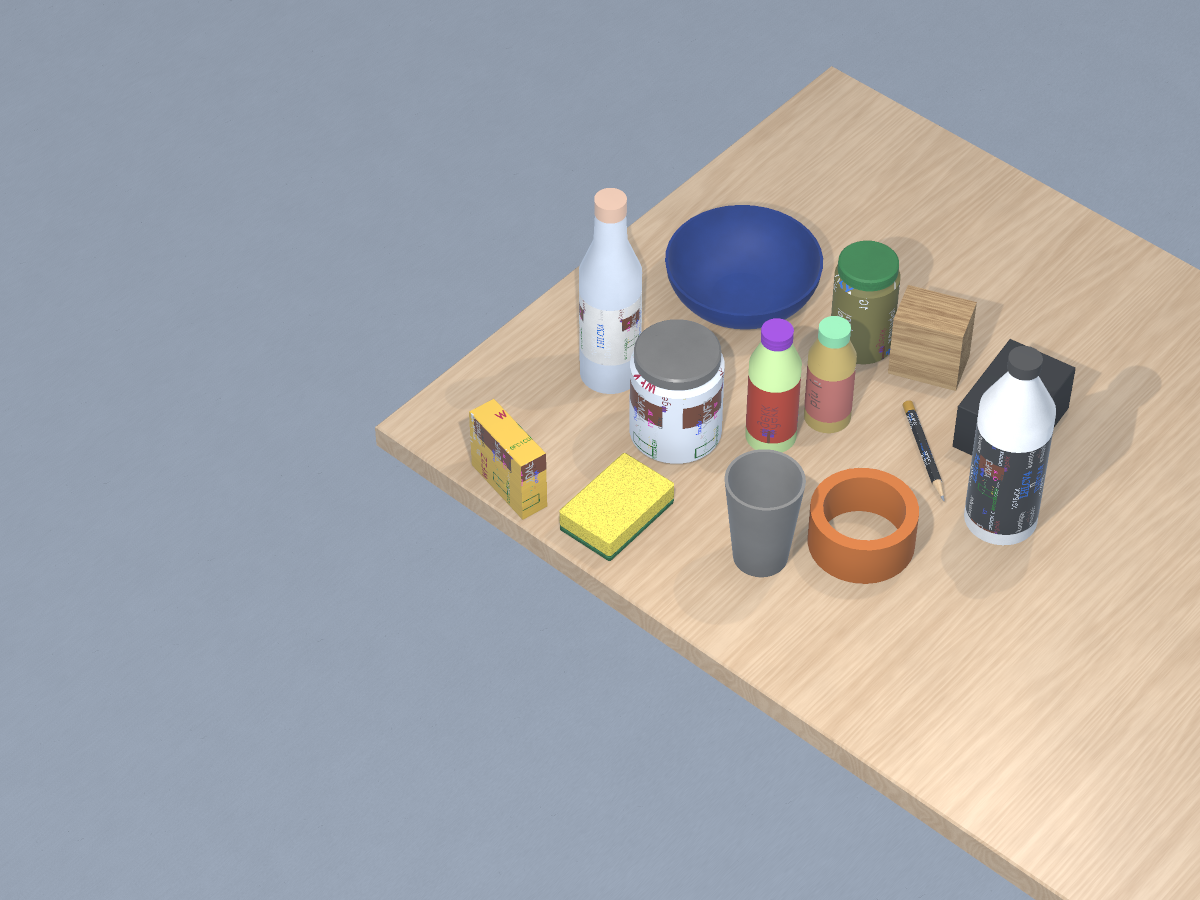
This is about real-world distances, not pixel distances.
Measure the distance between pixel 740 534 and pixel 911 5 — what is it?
1.977 meters

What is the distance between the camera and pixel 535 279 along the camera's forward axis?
3996 millimetres

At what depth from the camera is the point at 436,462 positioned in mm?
2732

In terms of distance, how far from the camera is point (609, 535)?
8.642ft

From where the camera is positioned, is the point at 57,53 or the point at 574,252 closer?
the point at 574,252

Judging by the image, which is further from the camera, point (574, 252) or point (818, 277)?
point (574, 252)

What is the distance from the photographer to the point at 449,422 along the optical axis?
2.766 meters

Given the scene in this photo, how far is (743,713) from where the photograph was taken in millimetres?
3497

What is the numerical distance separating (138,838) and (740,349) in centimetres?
103.6

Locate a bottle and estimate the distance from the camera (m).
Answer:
(830, 377), 2.698 m

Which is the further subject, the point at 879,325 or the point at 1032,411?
the point at 879,325

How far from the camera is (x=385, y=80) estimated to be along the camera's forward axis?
4276mm

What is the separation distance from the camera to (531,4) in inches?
172.94

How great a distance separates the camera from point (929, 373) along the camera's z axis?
9.145 feet

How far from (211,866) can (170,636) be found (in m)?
0.350

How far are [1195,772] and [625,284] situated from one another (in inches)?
26.99

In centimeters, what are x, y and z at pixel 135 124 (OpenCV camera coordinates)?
(-68.1, -47.7, 421.2)

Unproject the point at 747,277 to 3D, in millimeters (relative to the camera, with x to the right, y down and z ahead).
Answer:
(149, -174, 2891)
